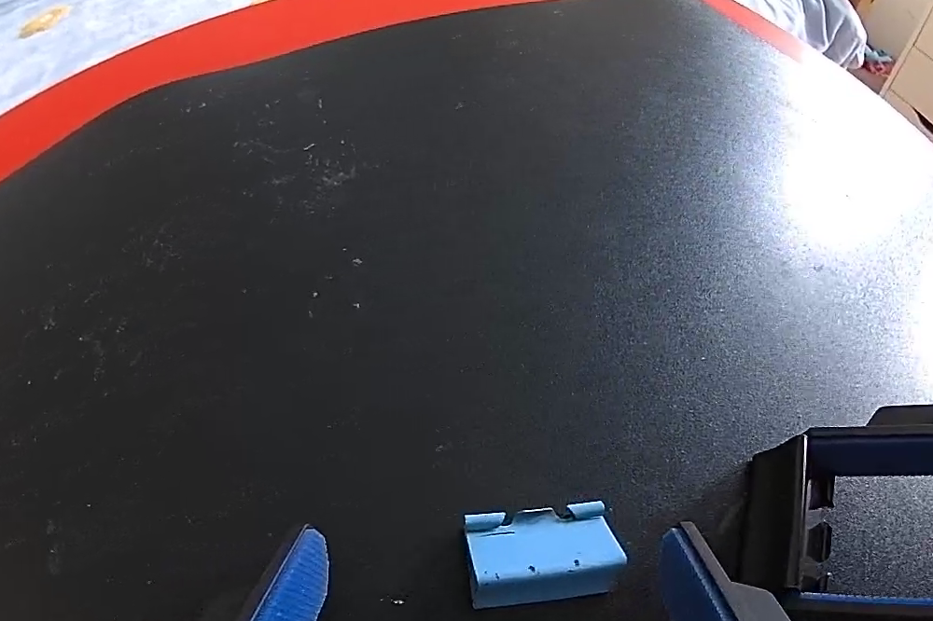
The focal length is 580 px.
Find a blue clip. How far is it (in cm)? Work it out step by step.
Location: (536, 554)
Opposite edges: (471, 561), (620, 545)
Apparent span = √((620 − 471)² + (561 − 545)²) = 150 px
Actual span ≈ 3.1 cm
Distance from the camera = focal length × actual span / apparent span = 580 × 3.1 / 150 = 12.0 cm
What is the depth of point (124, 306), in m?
0.147
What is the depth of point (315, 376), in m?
0.143
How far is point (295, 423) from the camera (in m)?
0.136
